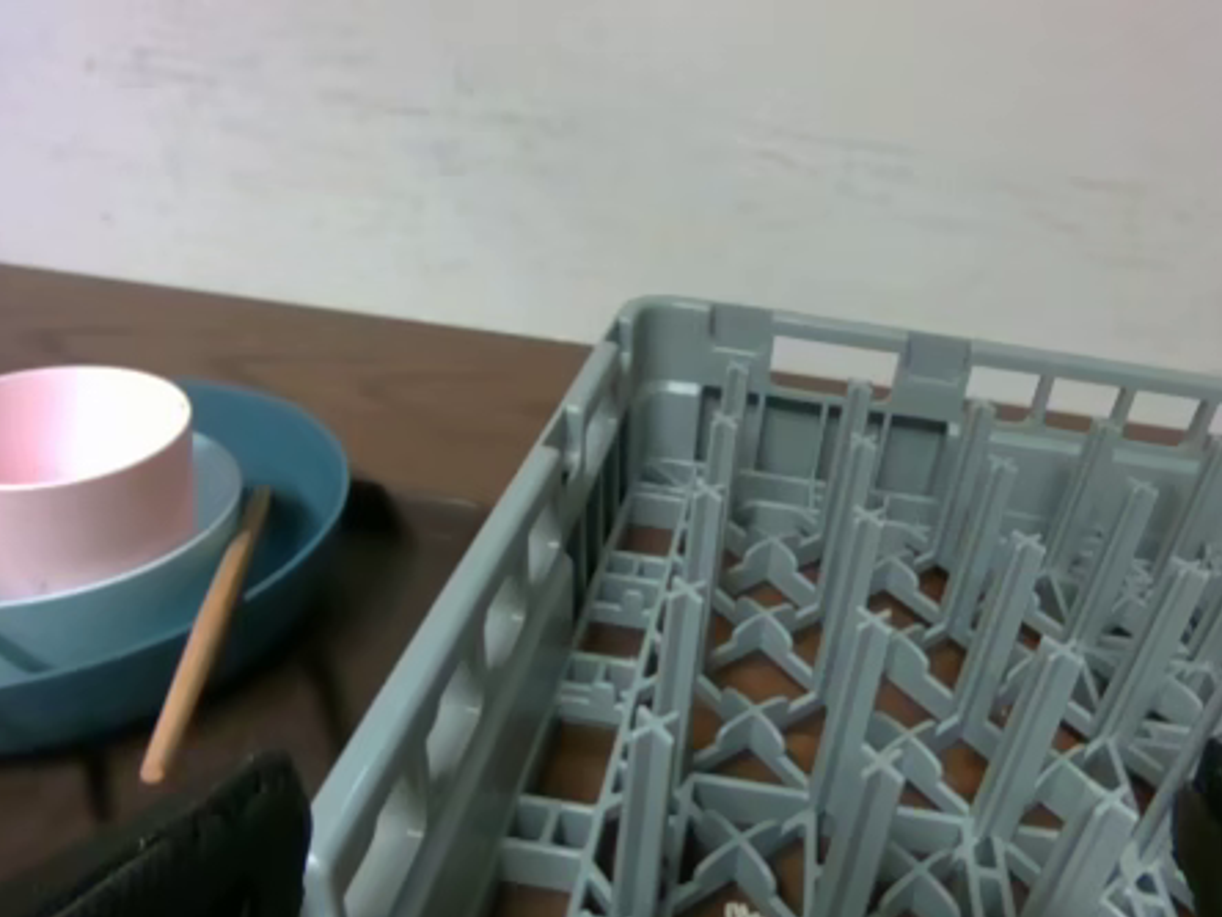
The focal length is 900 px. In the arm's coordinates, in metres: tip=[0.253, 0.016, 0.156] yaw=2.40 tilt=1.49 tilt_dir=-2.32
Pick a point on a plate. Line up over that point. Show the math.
Plate: pixel (271, 596)
Going straight down, the gripper lands: below the image
Error right in the image ≈ -0.144 m
Error up in the image ≈ 0.173 m
Image right, in the arm's axes = (cos(yaw), sin(yaw)) = (cos(2.40), sin(2.40)) = (-0.737, 0.675)
Image up, in the arm's axes = (-sin(yaw), cos(yaw)) = (-0.675, -0.737)
Move = error right · image right + error up · image up = -0.144 · (-0.737, 0.675) + 0.173 · (-0.675, -0.737) = (-0.011, -0.225) m
Target = tip + move = (0.253, 0.016) + (-0.011, -0.225) = (0.242, -0.209) m
Length of the move = √((-0.011)² + (-0.225)²) = 0.225 m
Lined up already (within 0.02 m)? 0.225 ≥ 0.02, so no
